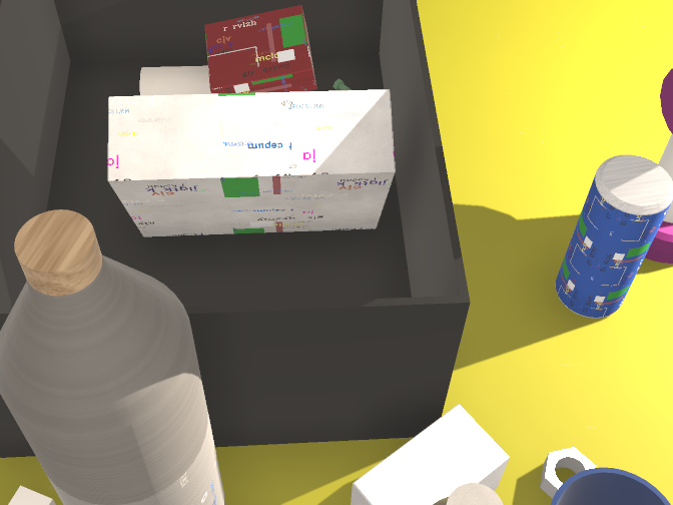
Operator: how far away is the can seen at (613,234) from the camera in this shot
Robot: 62.2 cm.
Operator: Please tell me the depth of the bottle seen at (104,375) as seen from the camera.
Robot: 37.8 cm.
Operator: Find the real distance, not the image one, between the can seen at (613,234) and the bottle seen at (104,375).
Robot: 37.9 cm.
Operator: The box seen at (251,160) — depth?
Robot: 60.5 cm.
